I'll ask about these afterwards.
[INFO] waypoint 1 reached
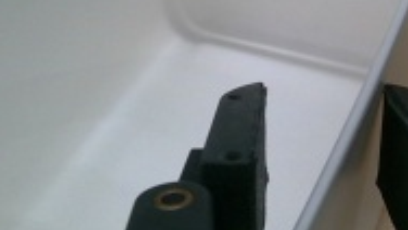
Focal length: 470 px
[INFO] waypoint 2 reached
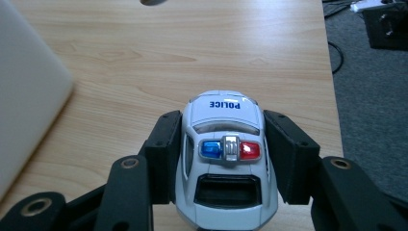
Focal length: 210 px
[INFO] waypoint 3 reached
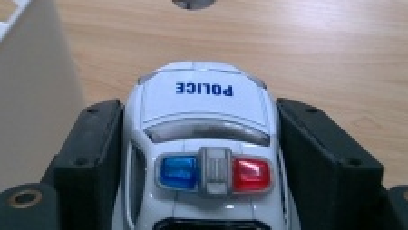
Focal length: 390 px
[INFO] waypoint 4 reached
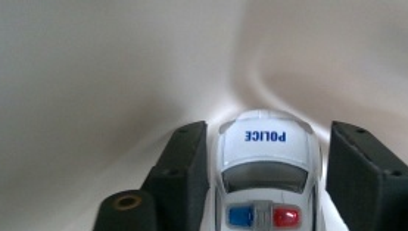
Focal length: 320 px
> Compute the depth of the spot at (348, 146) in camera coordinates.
approximately 8.3 centimetres
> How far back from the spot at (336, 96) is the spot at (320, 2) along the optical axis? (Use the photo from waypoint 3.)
approximately 7.4 centimetres
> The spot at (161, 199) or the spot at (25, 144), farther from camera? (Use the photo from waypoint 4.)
the spot at (25, 144)
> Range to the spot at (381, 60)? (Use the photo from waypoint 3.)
approximately 36.3 centimetres
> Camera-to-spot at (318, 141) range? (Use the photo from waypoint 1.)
approximately 24.3 centimetres
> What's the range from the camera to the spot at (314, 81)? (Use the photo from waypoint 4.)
approximately 13.2 centimetres
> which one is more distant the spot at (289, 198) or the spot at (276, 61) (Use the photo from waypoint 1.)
the spot at (276, 61)
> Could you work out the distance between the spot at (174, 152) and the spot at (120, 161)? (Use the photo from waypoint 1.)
approximately 2.9 centimetres
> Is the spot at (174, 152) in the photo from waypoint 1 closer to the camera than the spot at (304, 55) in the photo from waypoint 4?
no
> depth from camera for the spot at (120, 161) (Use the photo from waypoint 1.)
approximately 26.4 centimetres
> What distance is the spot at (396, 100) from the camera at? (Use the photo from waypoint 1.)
approximately 9.0 centimetres
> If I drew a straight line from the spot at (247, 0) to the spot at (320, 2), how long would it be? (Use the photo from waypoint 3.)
approximately 7.3 centimetres
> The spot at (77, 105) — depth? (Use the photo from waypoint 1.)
approximately 27.2 centimetres
